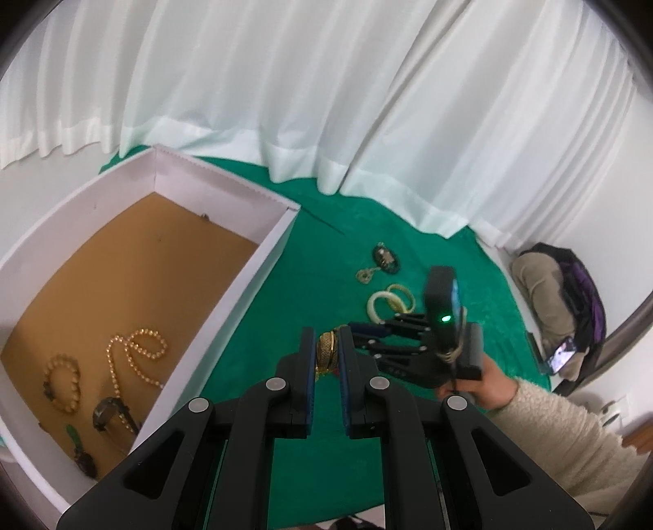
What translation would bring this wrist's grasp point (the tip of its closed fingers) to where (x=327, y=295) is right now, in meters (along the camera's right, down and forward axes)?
(0.005, 0.008, 0.289)

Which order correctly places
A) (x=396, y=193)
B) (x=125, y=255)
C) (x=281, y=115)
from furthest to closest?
1. (x=396, y=193)
2. (x=281, y=115)
3. (x=125, y=255)

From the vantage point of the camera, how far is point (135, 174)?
33.0cm

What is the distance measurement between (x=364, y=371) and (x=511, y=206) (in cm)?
114.1

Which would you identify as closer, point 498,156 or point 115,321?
point 115,321

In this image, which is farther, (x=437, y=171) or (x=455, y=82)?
(x=437, y=171)

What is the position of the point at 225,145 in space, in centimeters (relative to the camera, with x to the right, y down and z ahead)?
(-25.2, -31.7, 55.2)

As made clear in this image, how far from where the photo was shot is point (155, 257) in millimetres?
325

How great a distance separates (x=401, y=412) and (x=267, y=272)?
0.350 m

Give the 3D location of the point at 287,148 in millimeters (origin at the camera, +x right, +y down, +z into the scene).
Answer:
(-87, -285, 539)

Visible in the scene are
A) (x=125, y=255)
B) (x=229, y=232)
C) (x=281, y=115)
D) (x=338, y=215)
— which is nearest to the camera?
(x=125, y=255)

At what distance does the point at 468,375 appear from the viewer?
8.23 inches

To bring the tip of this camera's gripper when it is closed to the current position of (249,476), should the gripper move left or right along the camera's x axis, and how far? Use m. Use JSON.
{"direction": "left", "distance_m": 0.017}

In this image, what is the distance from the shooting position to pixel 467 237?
0.854 meters

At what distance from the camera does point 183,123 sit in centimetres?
47.3

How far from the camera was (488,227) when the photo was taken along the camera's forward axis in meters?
0.906

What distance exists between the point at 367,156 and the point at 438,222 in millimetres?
309

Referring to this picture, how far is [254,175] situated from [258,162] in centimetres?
6.0

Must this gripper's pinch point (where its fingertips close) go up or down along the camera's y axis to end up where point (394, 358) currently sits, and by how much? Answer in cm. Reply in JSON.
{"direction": "down", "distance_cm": 6.2}

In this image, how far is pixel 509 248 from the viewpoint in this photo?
3.489 ft

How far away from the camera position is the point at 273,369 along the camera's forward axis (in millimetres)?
301

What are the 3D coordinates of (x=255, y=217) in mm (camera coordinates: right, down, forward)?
(-113, -85, 395)

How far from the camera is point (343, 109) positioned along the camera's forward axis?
20.14 inches

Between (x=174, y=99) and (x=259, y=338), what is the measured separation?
23.34 inches

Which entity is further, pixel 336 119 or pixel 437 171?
pixel 437 171

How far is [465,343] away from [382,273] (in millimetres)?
292

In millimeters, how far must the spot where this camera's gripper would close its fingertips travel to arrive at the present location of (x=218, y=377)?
207
